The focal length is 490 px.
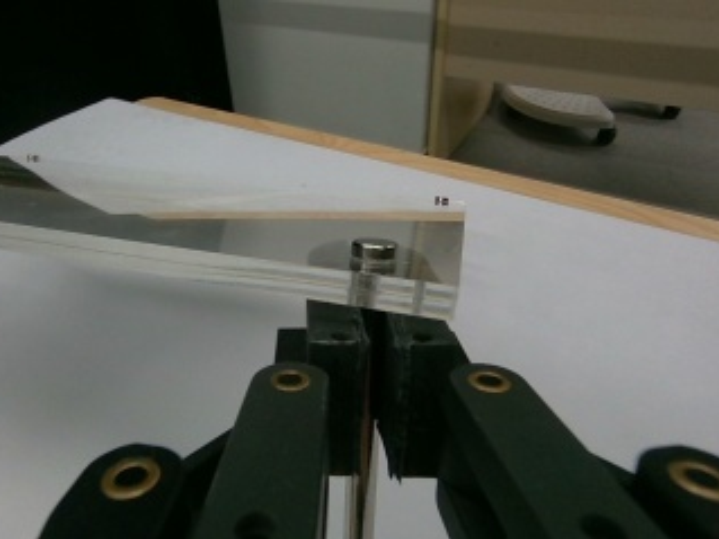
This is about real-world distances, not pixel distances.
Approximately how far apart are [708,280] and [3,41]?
1133 millimetres

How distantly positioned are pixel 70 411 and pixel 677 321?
0.322 m

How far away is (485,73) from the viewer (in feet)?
4.211

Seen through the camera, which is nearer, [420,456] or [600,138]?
[420,456]

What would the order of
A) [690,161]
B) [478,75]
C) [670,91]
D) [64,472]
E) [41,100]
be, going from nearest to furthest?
[64,472], [41,100], [670,91], [478,75], [690,161]

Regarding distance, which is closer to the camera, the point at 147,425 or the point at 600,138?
the point at 147,425

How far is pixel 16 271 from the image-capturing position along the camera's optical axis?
31.7cm

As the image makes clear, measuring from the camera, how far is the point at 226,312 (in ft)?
0.939

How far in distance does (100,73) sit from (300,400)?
1242 mm

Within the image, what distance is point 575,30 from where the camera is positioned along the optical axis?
3.711 ft

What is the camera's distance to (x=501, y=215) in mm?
356

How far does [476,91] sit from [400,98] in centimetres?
37.0

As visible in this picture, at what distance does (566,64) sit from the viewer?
3.880 ft

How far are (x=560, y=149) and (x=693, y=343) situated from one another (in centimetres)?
145.8

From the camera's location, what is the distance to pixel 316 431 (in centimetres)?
6.1

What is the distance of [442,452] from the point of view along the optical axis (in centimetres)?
7.7

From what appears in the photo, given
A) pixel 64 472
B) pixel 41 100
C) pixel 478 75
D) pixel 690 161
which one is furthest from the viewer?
pixel 690 161

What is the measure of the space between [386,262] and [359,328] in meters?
0.017

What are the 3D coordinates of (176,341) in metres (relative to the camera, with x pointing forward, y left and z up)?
(0.269, 0.104, -0.041)

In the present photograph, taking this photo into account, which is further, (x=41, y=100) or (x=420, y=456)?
(x=41, y=100)

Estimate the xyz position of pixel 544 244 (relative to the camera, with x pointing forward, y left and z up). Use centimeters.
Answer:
(33.0, -11.9, 1.6)

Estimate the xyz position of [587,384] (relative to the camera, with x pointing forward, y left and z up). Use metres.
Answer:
(0.247, -0.110, -0.056)

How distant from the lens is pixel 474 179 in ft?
1.358
